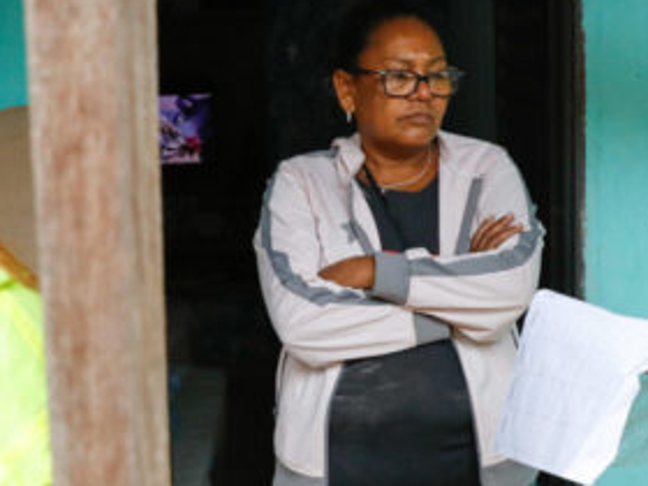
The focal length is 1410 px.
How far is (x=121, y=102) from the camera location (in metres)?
0.80

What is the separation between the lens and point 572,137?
9.35 feet

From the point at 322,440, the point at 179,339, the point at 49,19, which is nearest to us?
the point at 49,19

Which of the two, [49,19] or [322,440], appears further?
[322,440]

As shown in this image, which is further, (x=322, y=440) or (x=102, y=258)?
(x=322, y=440)

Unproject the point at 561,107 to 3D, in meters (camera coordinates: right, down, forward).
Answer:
(0.49, -0.28, 2.91)

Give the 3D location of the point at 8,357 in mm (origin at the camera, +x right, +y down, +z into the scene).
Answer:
(-206, 75, 912)

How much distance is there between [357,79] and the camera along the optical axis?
2.49m

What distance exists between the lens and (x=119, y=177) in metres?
0.81

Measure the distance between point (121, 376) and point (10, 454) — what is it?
0.40ft

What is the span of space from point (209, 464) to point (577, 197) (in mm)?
1214

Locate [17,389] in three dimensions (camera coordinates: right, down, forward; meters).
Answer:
(-0.20, 0.10, 0.91)

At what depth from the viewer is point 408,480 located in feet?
7.79

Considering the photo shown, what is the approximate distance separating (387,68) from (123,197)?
167 cm

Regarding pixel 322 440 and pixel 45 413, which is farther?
pixel 322 440

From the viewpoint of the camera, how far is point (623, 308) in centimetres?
290

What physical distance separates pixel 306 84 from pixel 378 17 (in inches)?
155

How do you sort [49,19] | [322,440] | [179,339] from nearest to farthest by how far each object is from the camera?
[49,19] < [322,440] < [179,339]

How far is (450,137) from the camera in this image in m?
2.59

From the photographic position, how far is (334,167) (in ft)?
8.28

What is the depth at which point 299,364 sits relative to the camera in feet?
8.05

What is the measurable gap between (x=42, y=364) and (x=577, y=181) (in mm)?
2064

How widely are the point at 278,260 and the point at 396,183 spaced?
27cm
